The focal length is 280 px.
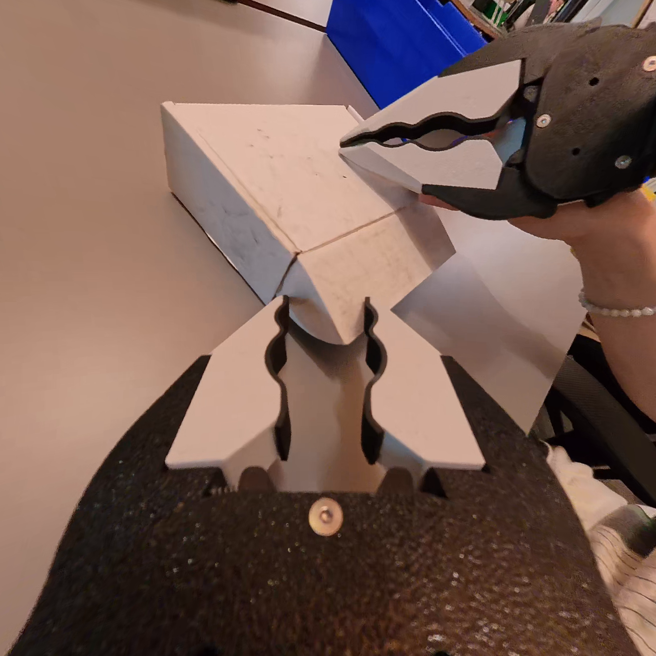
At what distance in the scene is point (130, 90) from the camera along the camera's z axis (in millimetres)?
204

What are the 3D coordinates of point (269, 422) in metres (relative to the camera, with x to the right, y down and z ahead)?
(-0.015, 0.025, 0.071)

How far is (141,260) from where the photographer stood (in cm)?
15.4

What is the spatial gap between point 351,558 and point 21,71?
0.999ft

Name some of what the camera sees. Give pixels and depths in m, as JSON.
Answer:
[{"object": "blue bin", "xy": [397, 46], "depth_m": 0.346}, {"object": "table", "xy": [88, 248], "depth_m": 0.144}, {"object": "white mailer box", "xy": [284, 170], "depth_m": 0.155}]

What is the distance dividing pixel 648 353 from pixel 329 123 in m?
0.314

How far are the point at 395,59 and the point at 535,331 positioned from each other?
1.254 ft

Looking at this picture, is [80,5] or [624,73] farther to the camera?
[80,5]

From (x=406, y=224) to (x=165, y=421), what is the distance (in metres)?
0.180

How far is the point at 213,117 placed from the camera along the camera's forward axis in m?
0.150

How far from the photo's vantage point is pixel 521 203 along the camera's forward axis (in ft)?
0.504

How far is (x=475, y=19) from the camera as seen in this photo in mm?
2238

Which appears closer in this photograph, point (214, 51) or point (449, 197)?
point (449, 197)

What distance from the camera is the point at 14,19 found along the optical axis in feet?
0.610

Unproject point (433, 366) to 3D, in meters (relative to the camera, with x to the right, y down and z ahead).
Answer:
(0.035, 0.013, 0.090)

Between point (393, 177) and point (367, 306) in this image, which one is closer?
point (367, 306)

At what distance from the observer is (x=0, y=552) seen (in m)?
0.091

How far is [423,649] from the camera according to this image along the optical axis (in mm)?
37
